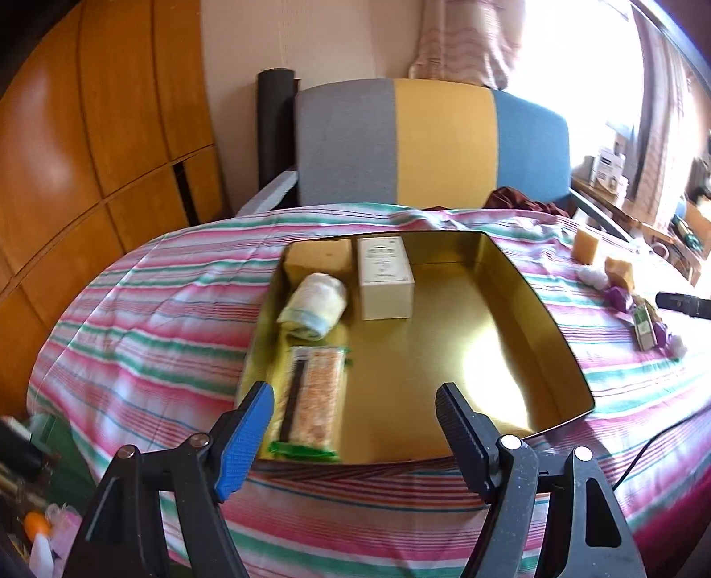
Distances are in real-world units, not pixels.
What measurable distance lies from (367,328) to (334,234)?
229mm

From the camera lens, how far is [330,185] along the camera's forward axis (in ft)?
3.20

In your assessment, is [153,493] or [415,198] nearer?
[153,493]

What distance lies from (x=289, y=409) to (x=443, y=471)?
129 millimetres

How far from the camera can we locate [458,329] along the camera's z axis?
28.0 cm

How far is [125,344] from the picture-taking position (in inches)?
11.07

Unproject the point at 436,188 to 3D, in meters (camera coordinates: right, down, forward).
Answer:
(0.294, -0.372, 0.929)

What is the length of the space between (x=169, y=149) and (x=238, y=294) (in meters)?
0.93

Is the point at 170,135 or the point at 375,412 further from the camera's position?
the point at 170,135

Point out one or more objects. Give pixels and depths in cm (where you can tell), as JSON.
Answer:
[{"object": "snack packet", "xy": [311, 396], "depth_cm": 20.2}, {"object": "gold tin", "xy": [556, 320]}, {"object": "tan block", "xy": [320, 260], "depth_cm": 31.7}, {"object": "white box", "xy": [385, 276], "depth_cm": 27.7}, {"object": "black cable", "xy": [639, 455]}, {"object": "rolled towel", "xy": [316, 303], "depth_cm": 26.8}]

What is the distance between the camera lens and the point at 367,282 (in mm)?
271

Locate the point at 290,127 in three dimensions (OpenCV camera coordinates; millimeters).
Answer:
(-260, -661, 955)

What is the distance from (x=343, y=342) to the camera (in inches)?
10.88

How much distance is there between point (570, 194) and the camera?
2.742ft

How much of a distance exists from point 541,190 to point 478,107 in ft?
1.32

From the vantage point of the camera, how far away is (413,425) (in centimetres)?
20.1

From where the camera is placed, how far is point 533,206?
2.086ft

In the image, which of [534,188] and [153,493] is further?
[534,188]
